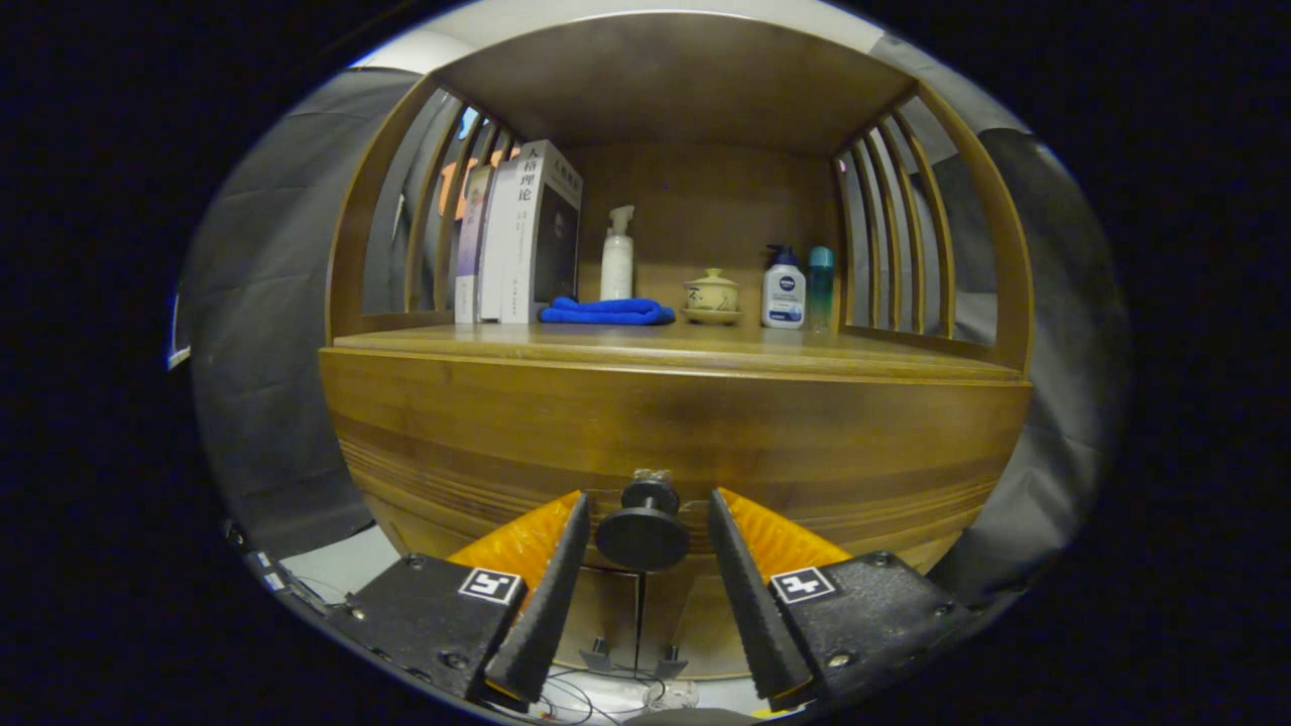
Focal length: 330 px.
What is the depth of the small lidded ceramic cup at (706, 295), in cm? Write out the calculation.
Actual size ≈ 6.9 cm
Endpoints: (685, 294), (739, 297)
Size in the image = √((739 - 685)² + (297 - 294)²) = 54 px
Distance from the camera = focal length × actual size / size in the image = 330 × 6.9 / 54 = 42.2 cm
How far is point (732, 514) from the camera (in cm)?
11.6
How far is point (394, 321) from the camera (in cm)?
24.2
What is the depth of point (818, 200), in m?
0.413
